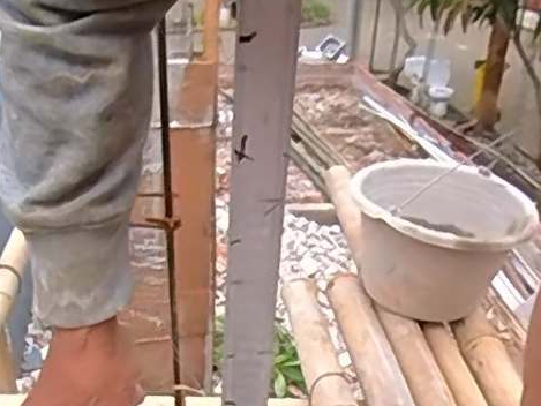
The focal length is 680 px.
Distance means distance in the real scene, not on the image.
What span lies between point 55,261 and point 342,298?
2.962ft

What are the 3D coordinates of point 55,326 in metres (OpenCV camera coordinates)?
(-0.138, 0.080, 0.416)

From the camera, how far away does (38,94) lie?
14.44 inches

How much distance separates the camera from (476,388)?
1.08 m

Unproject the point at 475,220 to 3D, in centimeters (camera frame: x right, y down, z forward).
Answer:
(35.3, 3.7, 124.4)

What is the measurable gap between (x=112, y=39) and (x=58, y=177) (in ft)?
0.27

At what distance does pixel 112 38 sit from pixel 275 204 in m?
0.15

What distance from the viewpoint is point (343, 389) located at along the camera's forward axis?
1.02 metres

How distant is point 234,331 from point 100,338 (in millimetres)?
108

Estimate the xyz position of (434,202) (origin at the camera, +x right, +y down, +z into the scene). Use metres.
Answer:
(0.290, 0.005, 1.279)

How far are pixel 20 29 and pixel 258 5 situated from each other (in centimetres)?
13.3

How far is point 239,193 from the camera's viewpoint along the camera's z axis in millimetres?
449

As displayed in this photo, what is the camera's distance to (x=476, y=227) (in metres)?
1.24

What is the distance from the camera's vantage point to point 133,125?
403 mm

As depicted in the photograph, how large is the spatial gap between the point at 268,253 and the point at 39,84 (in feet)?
0.62

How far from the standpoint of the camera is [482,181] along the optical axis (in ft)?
4.16

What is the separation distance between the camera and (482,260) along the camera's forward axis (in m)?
1.11

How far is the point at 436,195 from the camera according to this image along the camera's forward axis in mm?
1278
